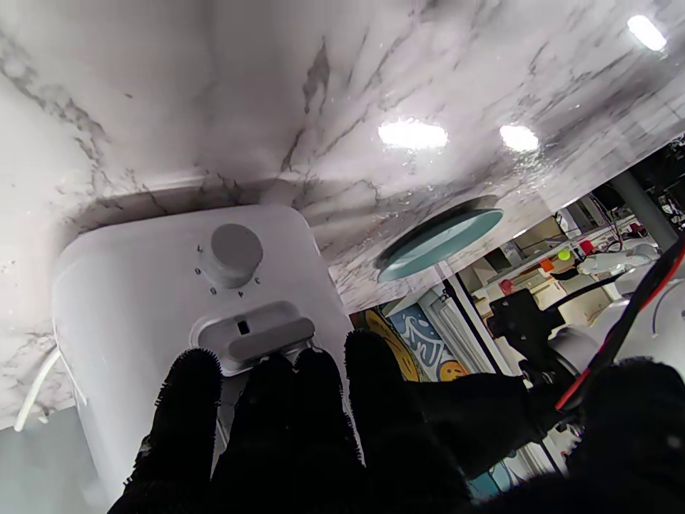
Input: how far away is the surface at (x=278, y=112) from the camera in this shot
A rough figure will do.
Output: 17 cm.
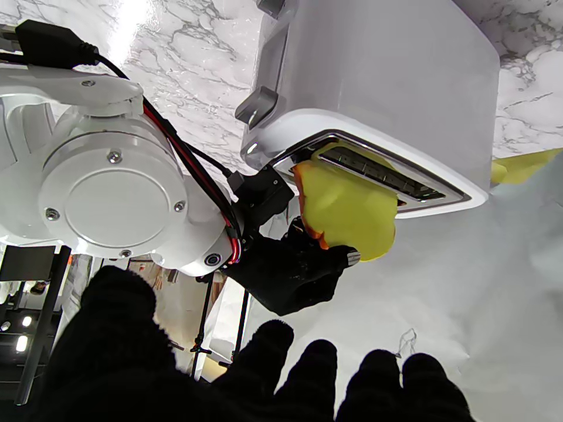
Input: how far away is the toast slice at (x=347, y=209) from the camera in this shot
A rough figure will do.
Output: 32 cm.
